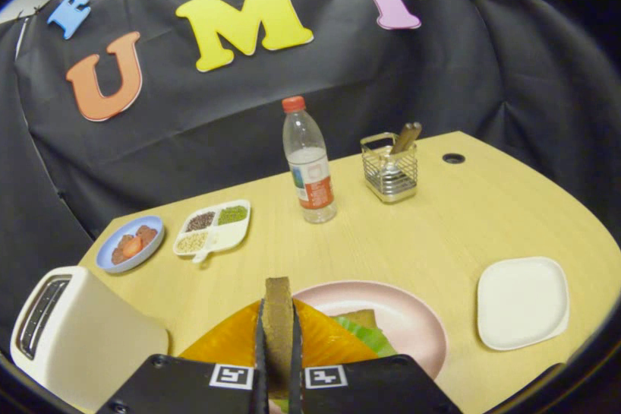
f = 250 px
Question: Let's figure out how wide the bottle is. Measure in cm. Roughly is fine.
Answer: About 6 centimeters.

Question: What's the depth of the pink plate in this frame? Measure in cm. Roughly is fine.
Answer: About 19 centimeters.

